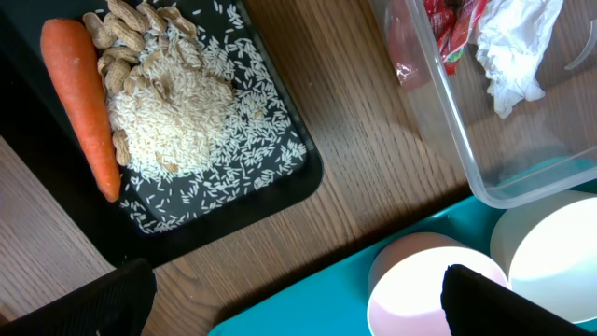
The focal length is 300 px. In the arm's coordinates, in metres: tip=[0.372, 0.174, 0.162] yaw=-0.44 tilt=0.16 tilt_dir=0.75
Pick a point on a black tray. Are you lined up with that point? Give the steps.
Black tray: pixel (35, 131)
Going straight down, the gripper lands at: (287, 149)
Error right in the picture ≈ -0.188 m
Error up in the picture ≈ 0.019 m
Picture right, in the arm's axes = (cos(yaw), sin(yaw)) = (cos(-0.44), sin(-0.44)) = (0.905, -0.426)
Picture up, in the arm's axes = (-sin(yaw), cos(yaw)) = (0.426, 0.905)
Move = error right × picture right + error up × picture up = -0.188 × (0.905, -0.426) + 0.019 × (0.426, 0.905) = (-0.162, 0.097) m
Target = tip + move = (0.372, 0.174) + (-0.162, 0.097) = (0.210, 0.271) m
Distance to move = √((-0.162)² + 0.097²) = 0.189 m
Lined up (within 0.02 m)? 0.189 ≥ 0.02, so no
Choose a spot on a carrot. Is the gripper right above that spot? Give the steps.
Carrot: pixel (69, 56)
Going straight down, the gripper lands at: (287, 149)
Error right in the picture ≈ -0.144 m
Error up in the picture ≈ 0.071 m
Picture right, in the arm's axes = (cos(yaw), sin(yaw)) = (cos(-0.44), sin(-0.44)) = (0.905, -0.426)
Picture up, in the arm's axes = (-sin(yaw), cos(yaw)) = (0.426, 0.905)
Move = error right × picture right + error up × picture up = -0.144 × (0.905, -0.426) + 0.071 × (0.426, 0.905) = (-0.100, 0.126) m
Target = tip + move = (0.372, 0.174) + (-0.100, 0.126) = (0.272, 0.300) m
Distance to move = √((-0.100)² + 0.126²) = 0.161 m
Lined up (within 0.02 m)? 0.161 ≥ 0.02, so no
